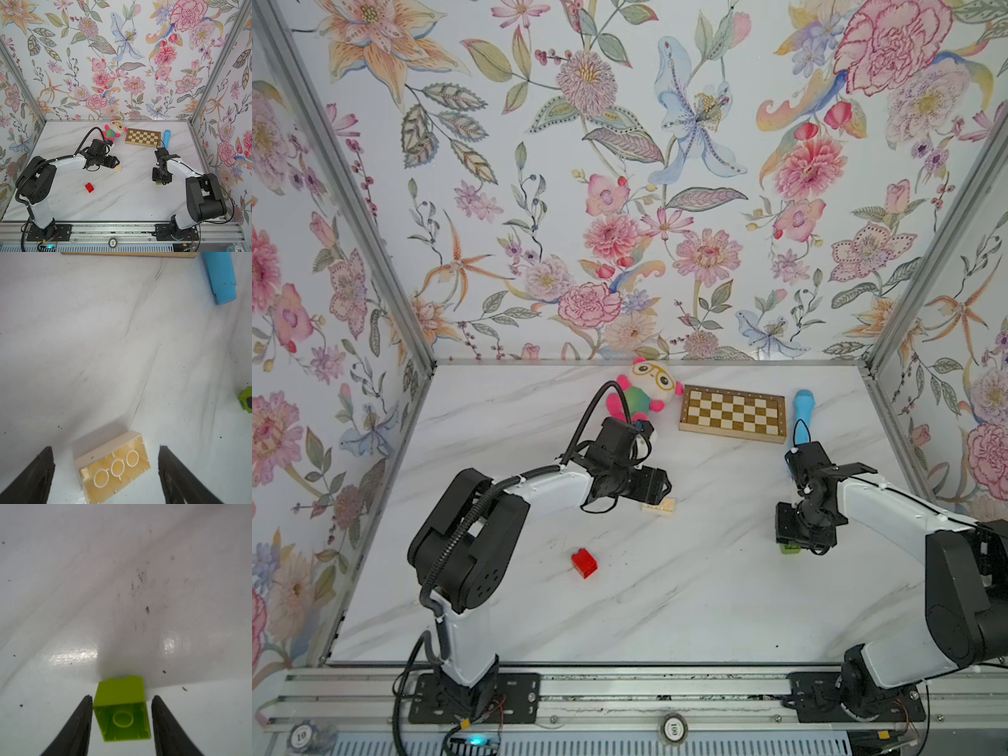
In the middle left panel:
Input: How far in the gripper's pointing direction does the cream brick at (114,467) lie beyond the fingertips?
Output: Approx. 0.013 m
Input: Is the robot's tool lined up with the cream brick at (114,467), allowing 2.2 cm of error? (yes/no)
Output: No
